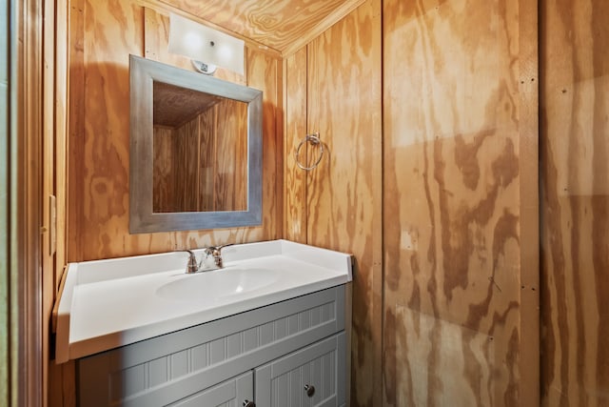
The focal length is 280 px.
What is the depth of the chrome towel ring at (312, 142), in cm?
150.0
